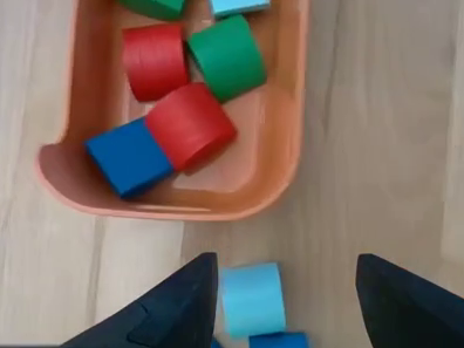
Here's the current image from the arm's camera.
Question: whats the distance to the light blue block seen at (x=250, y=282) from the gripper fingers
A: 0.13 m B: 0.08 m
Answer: B

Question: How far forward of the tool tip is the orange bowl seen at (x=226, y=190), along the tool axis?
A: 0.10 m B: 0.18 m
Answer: A

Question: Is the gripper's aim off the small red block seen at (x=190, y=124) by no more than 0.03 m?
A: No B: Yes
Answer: A

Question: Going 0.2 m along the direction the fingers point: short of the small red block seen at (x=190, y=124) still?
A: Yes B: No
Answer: B

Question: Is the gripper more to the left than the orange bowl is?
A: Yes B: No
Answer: B

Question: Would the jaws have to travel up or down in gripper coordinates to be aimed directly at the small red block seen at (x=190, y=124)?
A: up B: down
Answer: A

